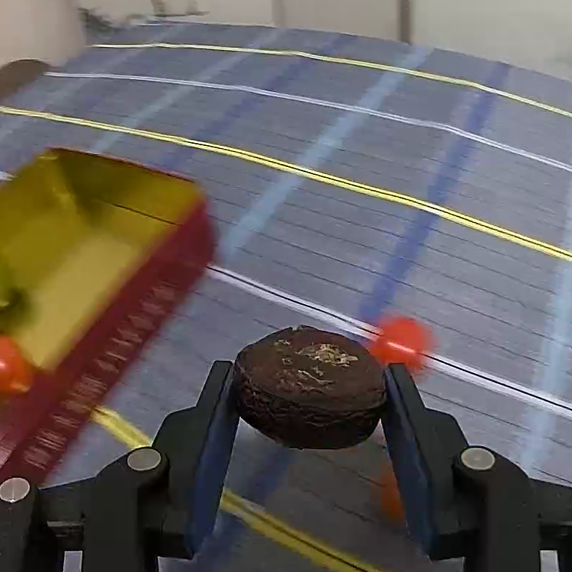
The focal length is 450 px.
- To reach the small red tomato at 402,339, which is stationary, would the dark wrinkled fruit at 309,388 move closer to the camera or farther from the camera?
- Farther.
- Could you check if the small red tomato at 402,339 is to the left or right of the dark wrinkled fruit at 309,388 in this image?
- Right.
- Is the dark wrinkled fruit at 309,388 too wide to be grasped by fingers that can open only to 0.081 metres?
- No.
